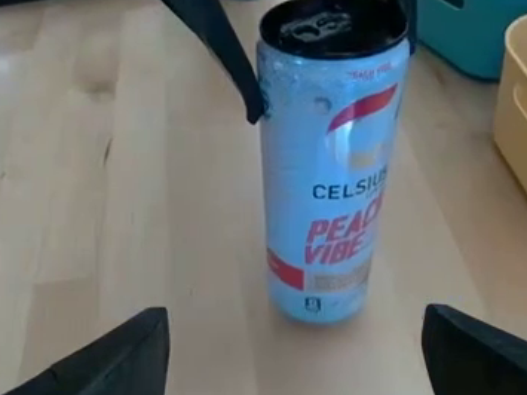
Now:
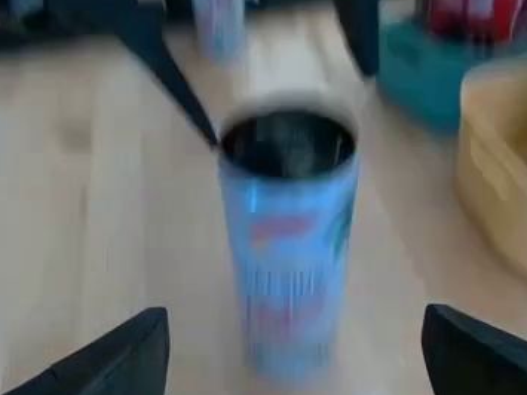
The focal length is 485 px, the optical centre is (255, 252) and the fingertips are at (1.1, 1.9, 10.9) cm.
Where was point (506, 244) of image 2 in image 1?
out of view
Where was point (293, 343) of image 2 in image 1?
[321, 289]
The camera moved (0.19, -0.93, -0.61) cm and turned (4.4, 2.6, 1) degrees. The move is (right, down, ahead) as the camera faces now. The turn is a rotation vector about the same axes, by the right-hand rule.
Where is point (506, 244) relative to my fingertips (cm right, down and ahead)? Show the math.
Same point in image 1: out of view, so can't triangulate
Depth ≈ 32.0 cm
Right of the camera = (x - centre x) * depth / focal length = (506 - 255) * 32.0 / 485 = 16.6 cm
Down from the camera = (y - centre y) * depth / focal length = (244 - 252) * 32.0 / 485 = -0.5 cm
From the fingertips = (right, down, depth) - fingertips = (16.6, -0.5, 32.0) - (1.1, 1.9, 10.9) = (15.5, -2.4, 21.1) cm
Would closing now pinch that exact spot? no
